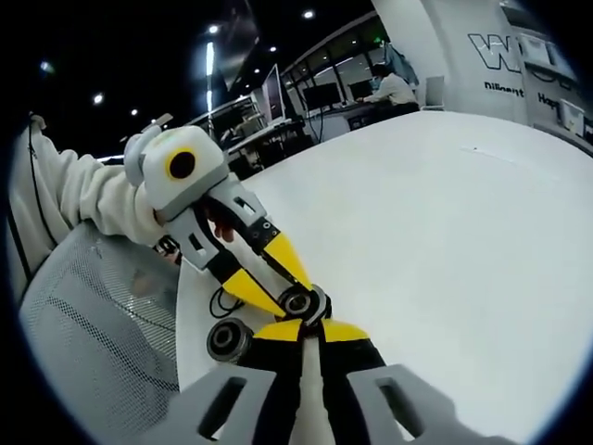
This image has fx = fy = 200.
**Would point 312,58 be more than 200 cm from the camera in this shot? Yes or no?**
Yes.

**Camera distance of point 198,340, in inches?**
Around 5.9 in.

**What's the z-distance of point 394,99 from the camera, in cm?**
Around 154.2 cm.

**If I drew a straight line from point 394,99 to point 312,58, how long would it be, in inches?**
Around 117.1 in.

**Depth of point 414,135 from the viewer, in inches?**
Around 17.1 in.

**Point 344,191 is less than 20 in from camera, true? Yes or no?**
Yes.

